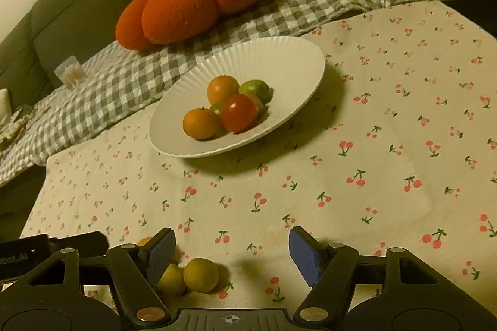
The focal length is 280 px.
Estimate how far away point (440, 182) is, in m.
0.157
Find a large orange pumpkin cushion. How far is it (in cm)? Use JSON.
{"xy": [177, 10], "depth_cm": 36.5}
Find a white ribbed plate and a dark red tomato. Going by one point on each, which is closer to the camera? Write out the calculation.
White ribbed plate: at (289, 63), depth ≈ 30.3 cm
Dark red tomato: at (239, 110), depth ≈ 25.5 cm
Comparison: 25.5 < 30.3
Closer to the camera: dark red tomato
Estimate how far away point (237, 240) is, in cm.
21.0
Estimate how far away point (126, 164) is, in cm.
36.3
